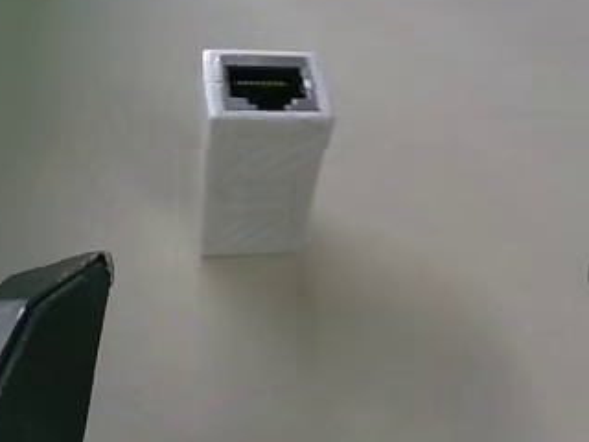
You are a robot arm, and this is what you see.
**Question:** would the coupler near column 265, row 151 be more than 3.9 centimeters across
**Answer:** no

